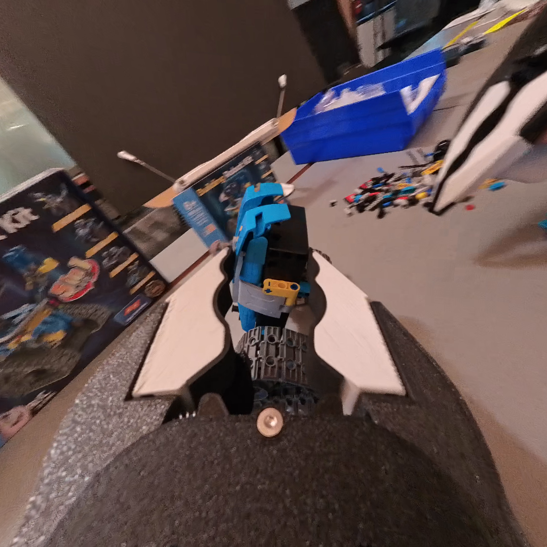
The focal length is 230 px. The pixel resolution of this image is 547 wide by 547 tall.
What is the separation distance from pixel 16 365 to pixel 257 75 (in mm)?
555

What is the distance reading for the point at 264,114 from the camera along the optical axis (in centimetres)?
40.4

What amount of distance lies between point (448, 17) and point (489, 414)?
3.646 meters

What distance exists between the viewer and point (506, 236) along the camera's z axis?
23.2cm

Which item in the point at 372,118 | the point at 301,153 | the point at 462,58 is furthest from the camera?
the point at 462,58

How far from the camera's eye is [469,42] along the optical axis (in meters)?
0.719

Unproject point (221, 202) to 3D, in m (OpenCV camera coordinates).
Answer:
(-0.090, -0.122, 0.396)

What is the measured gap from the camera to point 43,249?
281mm

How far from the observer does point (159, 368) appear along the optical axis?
0.220 ft

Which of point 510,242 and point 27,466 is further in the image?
point 27,466

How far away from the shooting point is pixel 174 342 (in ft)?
0.245

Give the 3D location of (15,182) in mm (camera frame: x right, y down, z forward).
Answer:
(-3120, -1100, 2773)

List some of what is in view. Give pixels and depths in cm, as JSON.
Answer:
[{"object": "toy tracked vehicle", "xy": [266, 266], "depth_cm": 13.7}, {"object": "blue bin", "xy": [364, 124], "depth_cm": 43.5}]

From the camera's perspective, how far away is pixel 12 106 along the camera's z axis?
2.769 m

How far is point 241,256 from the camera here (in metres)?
0.138

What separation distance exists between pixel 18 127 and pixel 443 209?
4492 millimetres

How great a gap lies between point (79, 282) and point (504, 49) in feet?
3.545

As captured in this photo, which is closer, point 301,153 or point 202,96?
point 202,96
